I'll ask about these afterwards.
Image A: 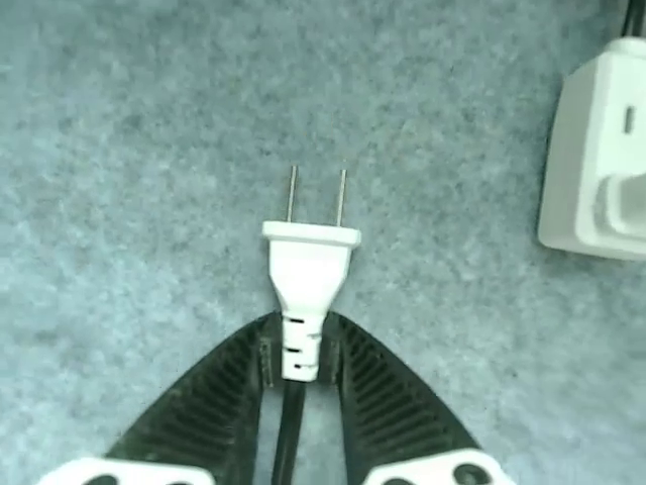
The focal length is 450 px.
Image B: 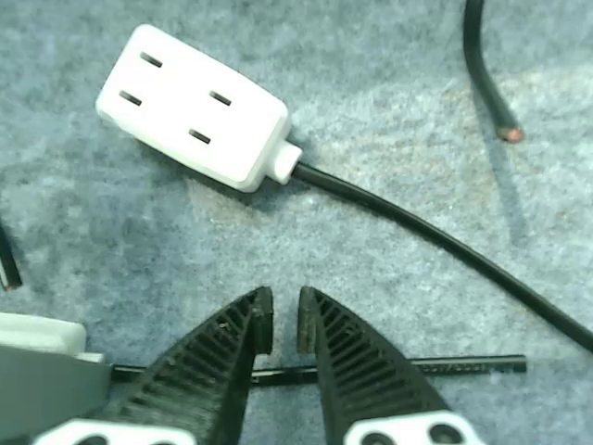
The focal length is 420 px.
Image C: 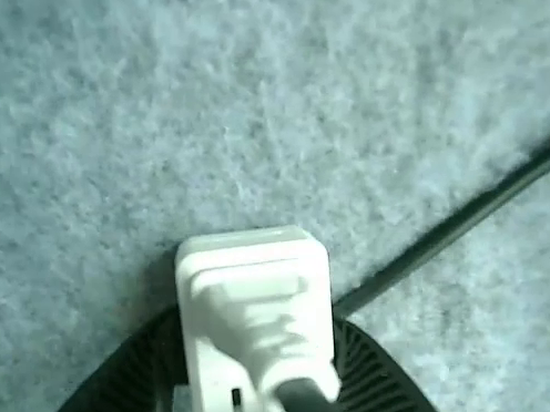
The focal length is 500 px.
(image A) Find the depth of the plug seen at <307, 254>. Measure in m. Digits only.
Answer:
0.108
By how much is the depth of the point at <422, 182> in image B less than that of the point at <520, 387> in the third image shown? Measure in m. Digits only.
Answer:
0.020
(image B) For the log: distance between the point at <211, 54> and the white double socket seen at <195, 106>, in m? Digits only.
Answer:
0.031
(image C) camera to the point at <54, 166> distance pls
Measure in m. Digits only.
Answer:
0.113
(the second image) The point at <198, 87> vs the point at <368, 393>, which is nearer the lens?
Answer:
point at <368, 393>
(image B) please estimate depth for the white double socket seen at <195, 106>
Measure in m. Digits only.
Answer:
0.115
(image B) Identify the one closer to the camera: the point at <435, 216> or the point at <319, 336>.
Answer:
point at <319, 336>
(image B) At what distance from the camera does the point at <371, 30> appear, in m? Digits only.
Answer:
0.132
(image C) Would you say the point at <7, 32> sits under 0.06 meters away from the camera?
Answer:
No
